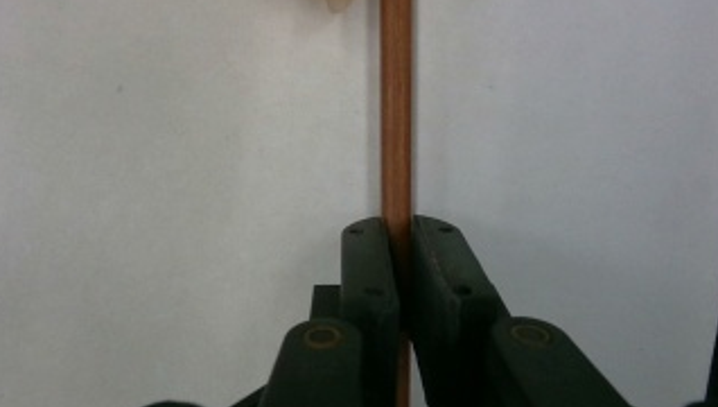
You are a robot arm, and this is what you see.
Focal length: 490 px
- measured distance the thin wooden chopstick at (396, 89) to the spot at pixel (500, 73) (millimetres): 26
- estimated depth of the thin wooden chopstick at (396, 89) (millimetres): 106
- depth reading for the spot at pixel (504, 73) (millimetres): 113
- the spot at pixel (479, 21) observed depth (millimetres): 114
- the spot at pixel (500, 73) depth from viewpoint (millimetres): 113
